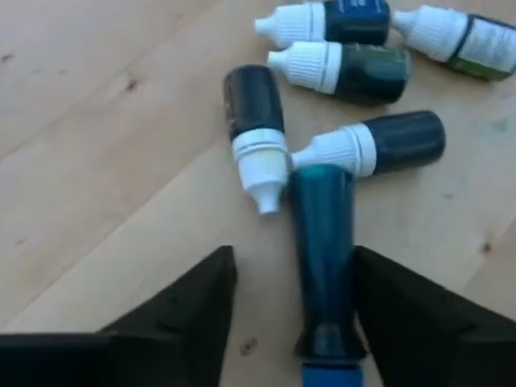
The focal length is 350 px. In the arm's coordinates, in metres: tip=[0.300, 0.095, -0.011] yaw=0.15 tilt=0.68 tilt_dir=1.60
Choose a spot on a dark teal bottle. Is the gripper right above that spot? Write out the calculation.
Dark teal bottle: pixel (326, 258)
Going straight down, the gripper lands at: (290, 257)
Error right in the image ~ 0.007 m
Error up in the image ~ -0.002 m
Image right, in the arm's axes = (cos(yaw), sin(yaw)) = (cos(0.15), sin(0.15)) = (0.989, 0.149)
Image up, in the arm's axes = (-sin(yaw), cos(yaw)) = (-0.149, 0.989)
Move = error right * image right + error up * image up = 0.007 * (0.989, 0.149) + (-0.002) * (-0.149, 0.989) = (0.007, -0.001) m
New position = tip + move = (0.300, 0.095) + (0.007, -0.001) = (0.307, 0.094) m
Length of the move = sqrt(0.007**2 + (-0.001)**2) = 0.007 m
Lined up (within 0.02 m)? 0.007 < 0.02, so yes
